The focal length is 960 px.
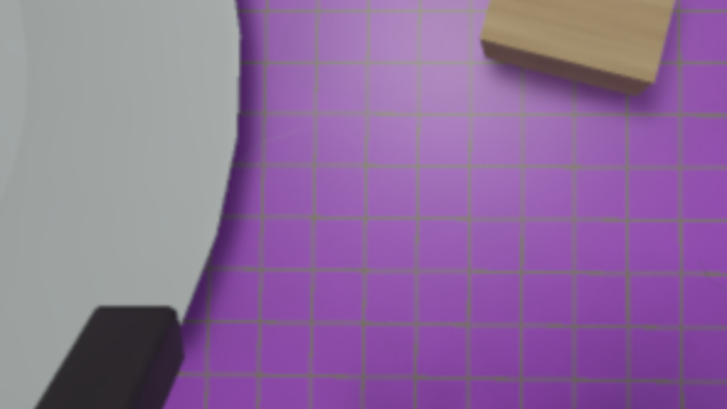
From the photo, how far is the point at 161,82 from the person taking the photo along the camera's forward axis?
225 millimetres

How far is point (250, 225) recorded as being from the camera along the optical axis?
0.235m

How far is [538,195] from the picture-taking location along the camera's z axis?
22.3 centimetres

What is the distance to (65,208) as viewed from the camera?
0.761 ft

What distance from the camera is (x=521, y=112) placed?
0.224 m

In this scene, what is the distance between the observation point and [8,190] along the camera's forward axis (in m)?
0.240

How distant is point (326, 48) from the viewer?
231 mm

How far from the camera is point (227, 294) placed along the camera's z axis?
23.6cm

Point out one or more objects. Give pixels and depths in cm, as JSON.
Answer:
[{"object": "block", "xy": [580, 8], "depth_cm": 19.1}]
